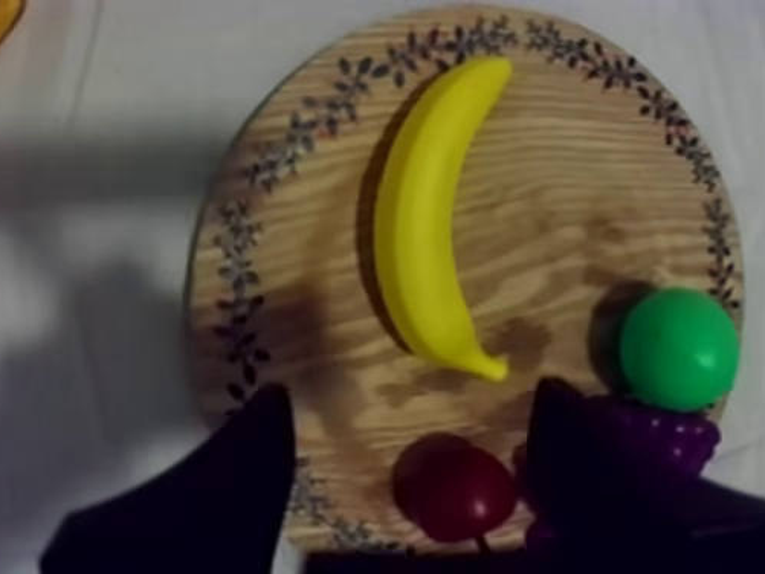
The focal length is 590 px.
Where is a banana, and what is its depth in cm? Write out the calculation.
Pixel: (417, 274)
Edge pixels: (439, 364), (443, 76)
Size in pixels = sqrt((443 - 439)**2 + (364 - 76)**2) = 288 px
Actual size ~ 13.6 cm
Depth = focal length * actual size / size in pixels = 590 * 13.6 / 288 = 27.9 cm
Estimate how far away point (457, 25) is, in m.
0.28
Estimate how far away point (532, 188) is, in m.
0.31
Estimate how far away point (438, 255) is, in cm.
26.0
